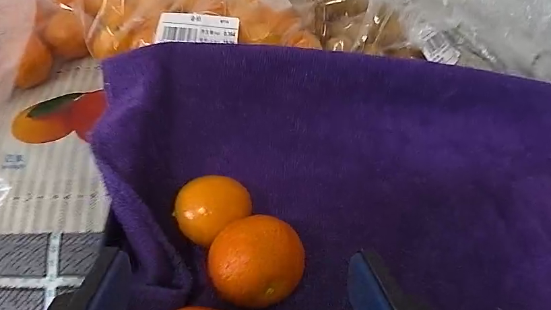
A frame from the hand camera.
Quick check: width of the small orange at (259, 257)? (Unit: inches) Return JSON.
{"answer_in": 1.5}
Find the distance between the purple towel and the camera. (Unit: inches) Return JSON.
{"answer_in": 8.9}
